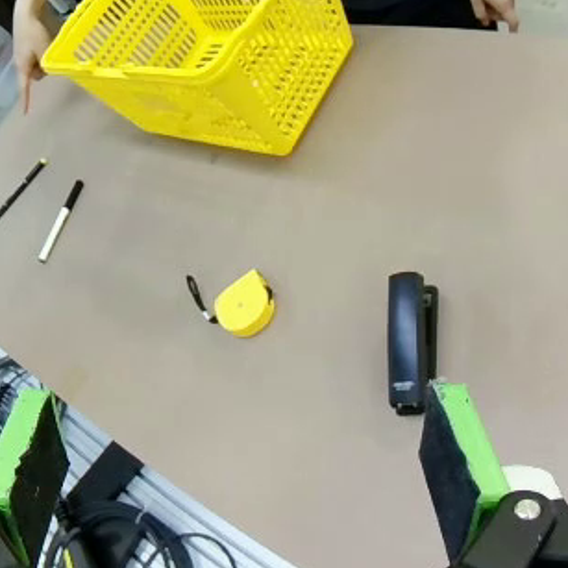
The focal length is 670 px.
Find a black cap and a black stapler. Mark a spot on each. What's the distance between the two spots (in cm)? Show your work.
Black cap: pixel (76, 193), depth ≈ 97.7 cm
Black stapler: pixel (409, 339), depth ≈ 52.6 cm
Difference in the image plane ≈ 39.4 cm
Depth difference = 97.7 - 52.6 = 45.1 cm
Distance = √(difference in the image plane² + depth difference²) = √(39.4² + 45.1²) = 59.9 cm
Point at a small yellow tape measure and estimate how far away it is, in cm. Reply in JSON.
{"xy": [243, 304], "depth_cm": 67.1}
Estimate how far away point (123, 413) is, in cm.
69.9
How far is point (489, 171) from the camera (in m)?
0.63
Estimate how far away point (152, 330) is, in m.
0.75
